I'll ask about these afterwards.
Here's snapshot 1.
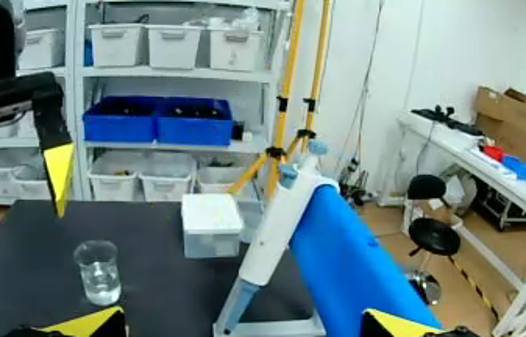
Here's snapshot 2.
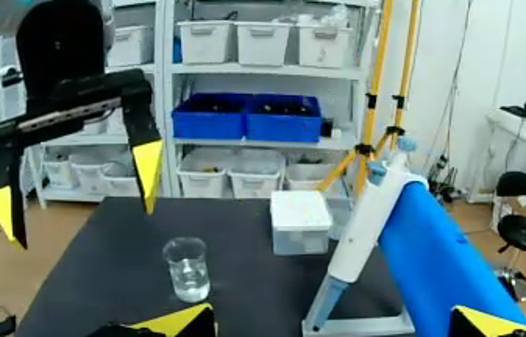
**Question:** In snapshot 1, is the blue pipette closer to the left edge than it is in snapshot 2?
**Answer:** Yes.

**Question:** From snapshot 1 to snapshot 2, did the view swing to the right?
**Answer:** No.

